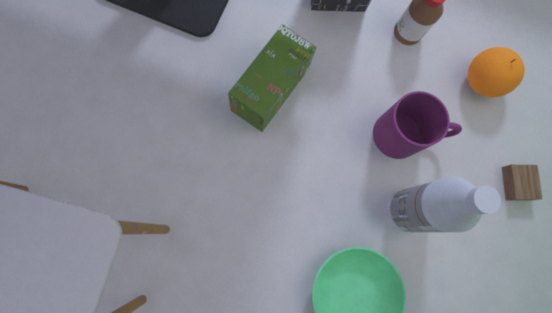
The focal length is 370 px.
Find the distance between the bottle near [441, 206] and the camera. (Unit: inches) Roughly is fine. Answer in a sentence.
From the look of it, the bottle near [441, 206] is 17 inches from the camera.

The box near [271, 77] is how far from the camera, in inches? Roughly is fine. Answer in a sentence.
Measured from the camera, the box near [271, 77] is 21 inches away.

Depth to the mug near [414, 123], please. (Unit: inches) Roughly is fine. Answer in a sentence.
From the look of it, the mug near [414, 123] is 24 inches from the camera.

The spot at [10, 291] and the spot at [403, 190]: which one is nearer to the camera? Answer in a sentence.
Checking the spot at [10, 291] against the spot at [403, 190], the one with less depth is the spot at [10, 291].

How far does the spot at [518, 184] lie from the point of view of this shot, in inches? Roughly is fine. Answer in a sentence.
The depth at the spot at [518, 184] is 23 inches.

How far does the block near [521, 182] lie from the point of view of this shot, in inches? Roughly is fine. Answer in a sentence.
From the lens, the block near [521, 182] is about 23 inches away.

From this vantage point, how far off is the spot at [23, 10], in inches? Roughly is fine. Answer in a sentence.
The z-distance from the camera to the spot at [23, 10] is 24 inches.

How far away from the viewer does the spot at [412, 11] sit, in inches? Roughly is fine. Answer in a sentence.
In this image, the depth of the spot at [412, 11] is roughly 23 inches.

